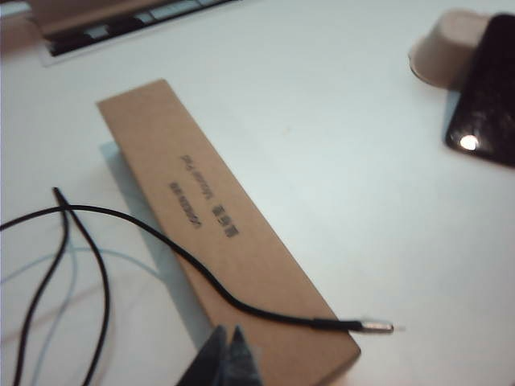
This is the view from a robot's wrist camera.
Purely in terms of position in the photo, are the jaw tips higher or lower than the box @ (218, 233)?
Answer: lower
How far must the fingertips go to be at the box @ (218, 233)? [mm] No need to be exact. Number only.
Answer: 156
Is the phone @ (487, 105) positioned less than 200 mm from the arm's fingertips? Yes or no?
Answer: no
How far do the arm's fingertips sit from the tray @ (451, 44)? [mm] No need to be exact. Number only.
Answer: 448
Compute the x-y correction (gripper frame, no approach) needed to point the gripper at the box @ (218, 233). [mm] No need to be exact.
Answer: left by 24 and down by 65
